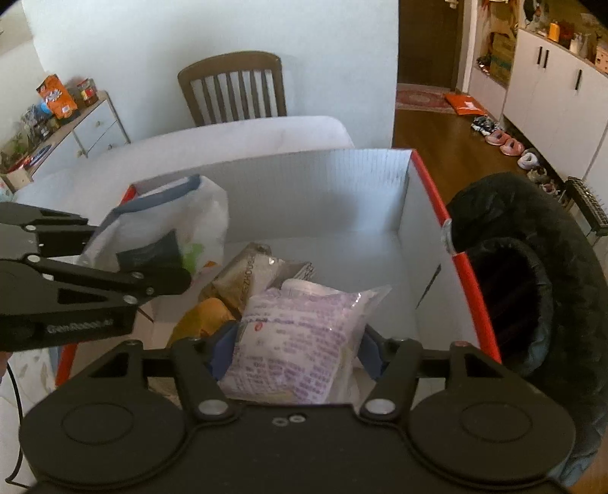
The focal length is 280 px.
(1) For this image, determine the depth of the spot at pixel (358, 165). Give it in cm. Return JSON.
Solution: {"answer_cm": 22.2}
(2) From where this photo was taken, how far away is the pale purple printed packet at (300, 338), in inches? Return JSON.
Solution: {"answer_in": 4.6}
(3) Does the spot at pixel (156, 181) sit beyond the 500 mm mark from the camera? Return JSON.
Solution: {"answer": false}
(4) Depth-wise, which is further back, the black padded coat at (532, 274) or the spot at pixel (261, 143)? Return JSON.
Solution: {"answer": "spot at pixel (261, 143)"}
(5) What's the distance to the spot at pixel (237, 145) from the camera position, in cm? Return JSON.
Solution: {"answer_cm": 41.9}
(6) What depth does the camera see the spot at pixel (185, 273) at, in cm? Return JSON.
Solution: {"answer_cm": 14.1}
